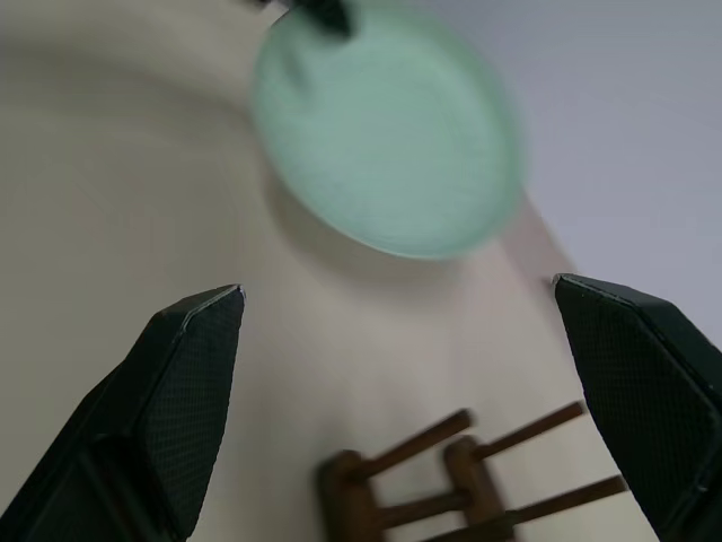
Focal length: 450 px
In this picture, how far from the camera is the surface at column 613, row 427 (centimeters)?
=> ~8.0cm
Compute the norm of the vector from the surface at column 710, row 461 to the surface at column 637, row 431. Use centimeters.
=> ~1.4cm
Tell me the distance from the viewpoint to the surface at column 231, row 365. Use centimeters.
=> ~9.3cm
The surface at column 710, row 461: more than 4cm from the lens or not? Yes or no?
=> yes
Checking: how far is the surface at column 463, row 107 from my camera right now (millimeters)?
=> ~341mm
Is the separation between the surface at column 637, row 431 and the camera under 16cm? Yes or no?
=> yes
